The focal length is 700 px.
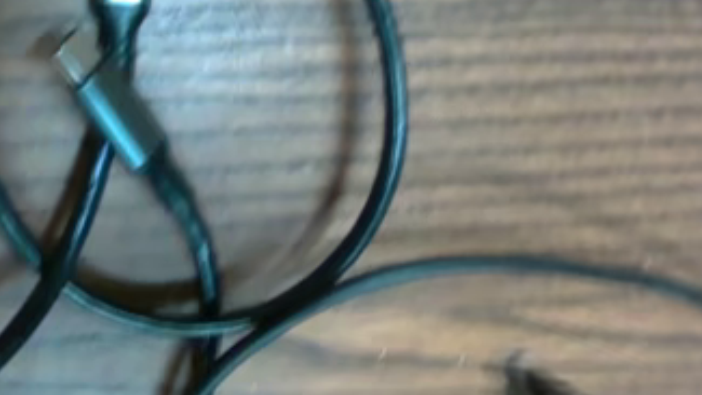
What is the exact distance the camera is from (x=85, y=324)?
14.8 centimetres

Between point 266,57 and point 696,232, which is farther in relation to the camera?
point 696,232

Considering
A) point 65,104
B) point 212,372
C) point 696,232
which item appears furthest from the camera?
point 696,232

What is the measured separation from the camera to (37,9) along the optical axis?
0.421 ft

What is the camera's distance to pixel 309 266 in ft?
0.555

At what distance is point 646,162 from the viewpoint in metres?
0.207

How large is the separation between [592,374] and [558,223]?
50 millimetres

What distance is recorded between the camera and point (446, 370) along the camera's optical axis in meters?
0.195

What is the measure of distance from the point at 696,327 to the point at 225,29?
172mm

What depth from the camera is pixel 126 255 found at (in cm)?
14.9

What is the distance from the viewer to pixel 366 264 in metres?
0.176

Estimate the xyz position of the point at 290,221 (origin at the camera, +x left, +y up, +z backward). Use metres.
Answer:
(0.015, -0.005, -0.164)

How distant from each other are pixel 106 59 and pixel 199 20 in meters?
0.023

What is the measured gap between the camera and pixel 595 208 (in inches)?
8.01

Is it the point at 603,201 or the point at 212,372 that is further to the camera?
the point at 603,201

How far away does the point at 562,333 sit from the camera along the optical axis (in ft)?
0.688

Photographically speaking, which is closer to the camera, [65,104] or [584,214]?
[65,104]

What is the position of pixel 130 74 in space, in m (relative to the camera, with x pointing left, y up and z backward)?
(0.045, 0.025, -0.136)

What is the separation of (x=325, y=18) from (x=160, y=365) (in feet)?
0.286

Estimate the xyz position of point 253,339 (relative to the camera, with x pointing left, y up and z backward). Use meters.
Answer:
(0.023, -0.033, -0.164)

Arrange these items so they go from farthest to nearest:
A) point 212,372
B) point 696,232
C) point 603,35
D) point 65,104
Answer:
point 696,232, point 603,35, point 212,372, point 65,104

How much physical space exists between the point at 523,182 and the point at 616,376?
72mm

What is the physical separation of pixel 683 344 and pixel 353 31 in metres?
0.147
